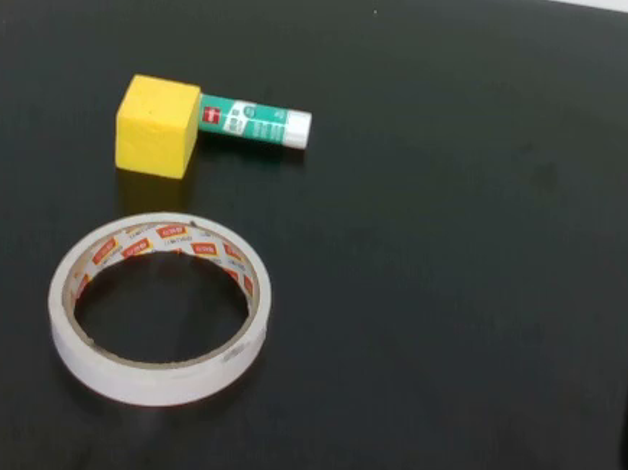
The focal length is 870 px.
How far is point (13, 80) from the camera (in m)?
0.49
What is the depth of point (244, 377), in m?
0.37
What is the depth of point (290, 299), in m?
0.41
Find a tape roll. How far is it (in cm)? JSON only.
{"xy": [129, 381], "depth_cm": 34.5}
